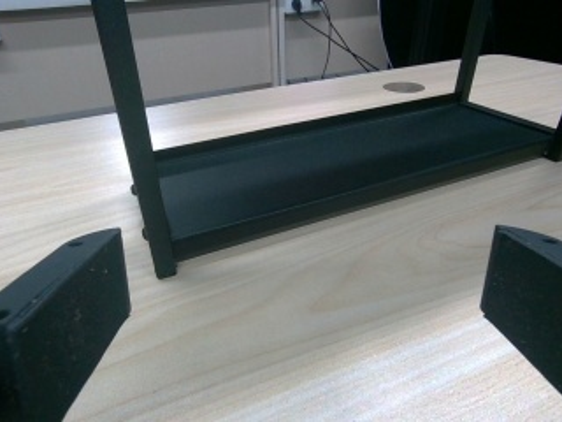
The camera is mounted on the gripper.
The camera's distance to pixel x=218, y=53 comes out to 142.3 cm.
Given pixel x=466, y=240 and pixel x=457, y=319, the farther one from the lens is pixel x=466, y=240.
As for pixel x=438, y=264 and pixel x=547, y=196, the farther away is pixel x=547, y=196.
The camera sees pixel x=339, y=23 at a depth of 155.5 cm.
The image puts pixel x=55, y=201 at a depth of 34.8 cm.
